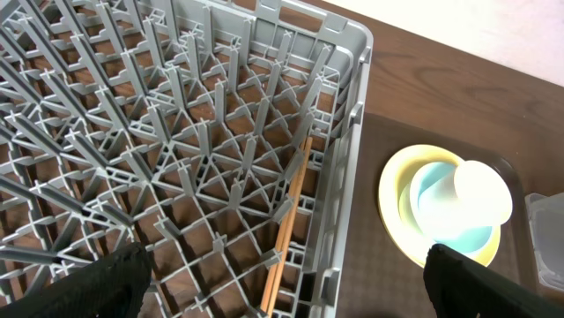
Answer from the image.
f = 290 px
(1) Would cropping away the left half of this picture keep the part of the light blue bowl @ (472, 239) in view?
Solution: yes
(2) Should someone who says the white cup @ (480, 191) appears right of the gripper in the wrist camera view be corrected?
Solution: no
